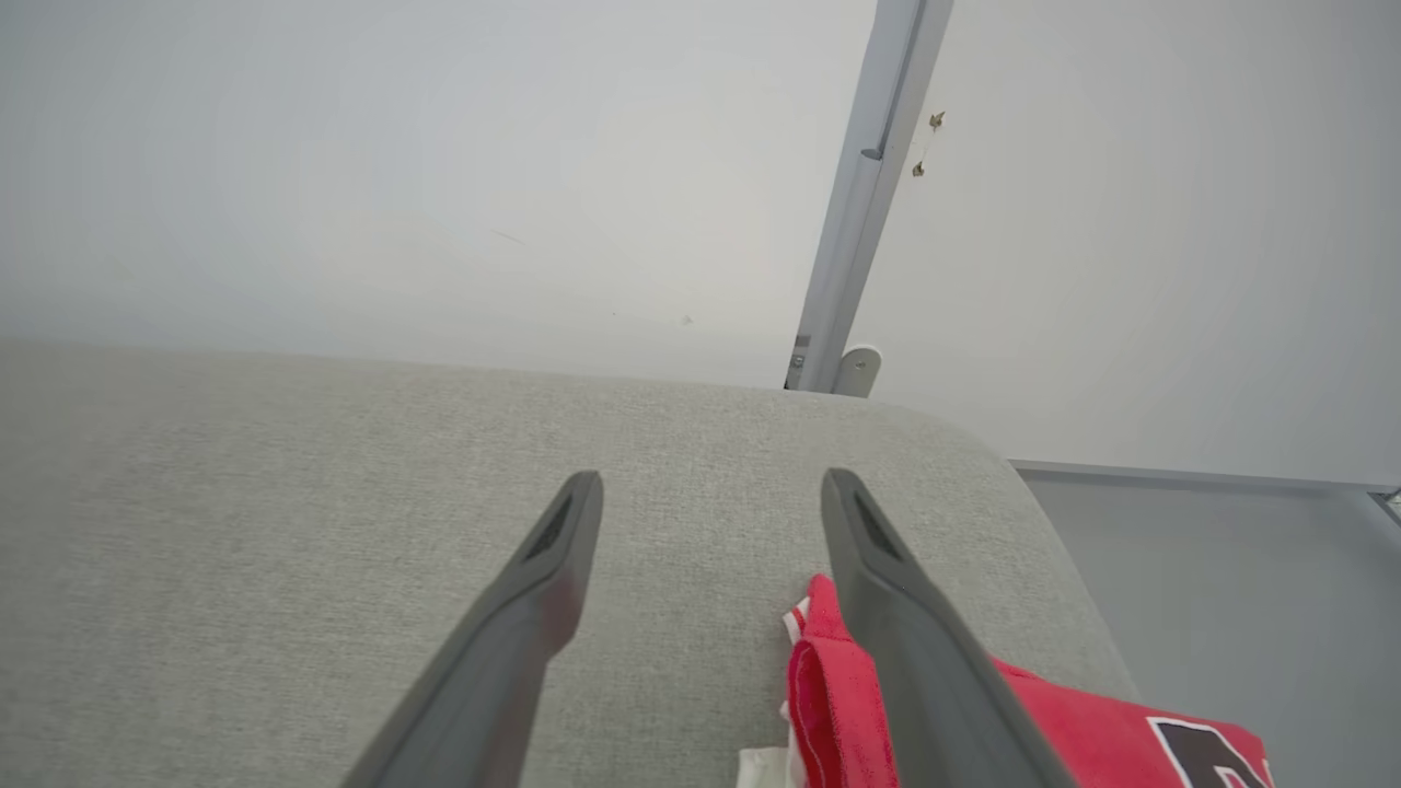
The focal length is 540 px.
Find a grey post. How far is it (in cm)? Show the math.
Location: (864, 197)
Endpoints: (833, 185), (892, 200)
Size in the image = sqrt((892 - 833)^2 + (200 - 185)^2) = 61 px
True size ≈ 5.0 cm
Depth = focal length * true size / size in the image = 540 * 5.0 / 61 = 44.3 cm
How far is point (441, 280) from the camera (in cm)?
44.4
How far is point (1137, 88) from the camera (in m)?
0.419
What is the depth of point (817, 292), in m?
0.463
